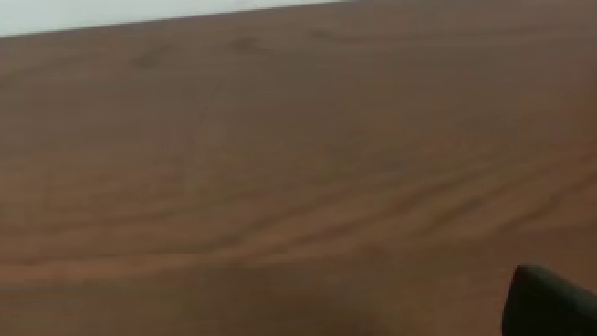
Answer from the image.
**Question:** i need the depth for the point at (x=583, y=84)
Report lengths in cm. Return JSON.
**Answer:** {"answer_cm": 48.8}

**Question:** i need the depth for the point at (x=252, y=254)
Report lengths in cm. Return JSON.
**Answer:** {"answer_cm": 33.1}

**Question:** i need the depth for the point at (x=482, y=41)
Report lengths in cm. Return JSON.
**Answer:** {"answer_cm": 54.5}

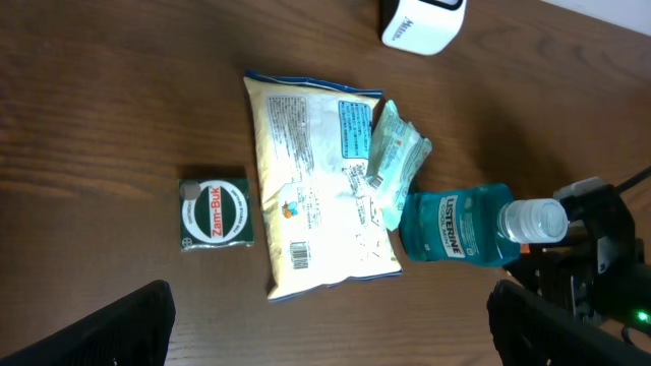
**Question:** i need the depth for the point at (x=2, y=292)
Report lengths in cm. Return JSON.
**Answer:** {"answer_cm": 25.2}

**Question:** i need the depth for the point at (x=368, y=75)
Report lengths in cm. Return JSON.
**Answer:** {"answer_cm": 40.1}

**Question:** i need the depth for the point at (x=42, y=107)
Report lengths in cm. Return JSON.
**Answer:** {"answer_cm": 28.0}

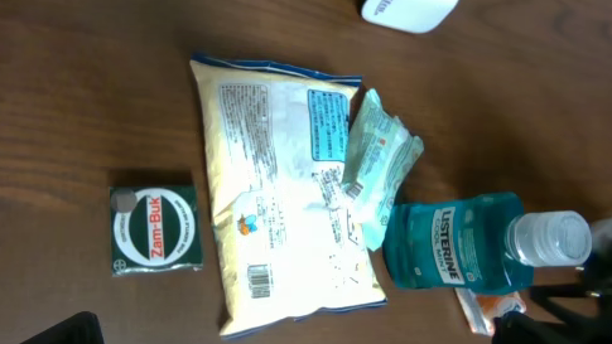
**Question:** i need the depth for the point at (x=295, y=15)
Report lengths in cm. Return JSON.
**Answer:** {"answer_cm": 39.8}

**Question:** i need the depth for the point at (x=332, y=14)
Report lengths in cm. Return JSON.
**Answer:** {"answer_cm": 41.4}

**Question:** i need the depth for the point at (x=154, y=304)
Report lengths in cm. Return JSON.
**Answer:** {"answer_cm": 29.9}

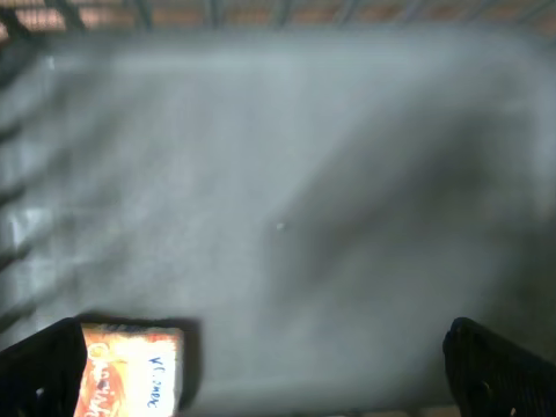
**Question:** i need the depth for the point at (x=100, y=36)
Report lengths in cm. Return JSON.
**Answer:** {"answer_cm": 20.8}

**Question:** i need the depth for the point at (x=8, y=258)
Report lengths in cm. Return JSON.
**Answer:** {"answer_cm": 21.6}

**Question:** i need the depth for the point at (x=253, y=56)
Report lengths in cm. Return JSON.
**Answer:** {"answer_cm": 22.1}

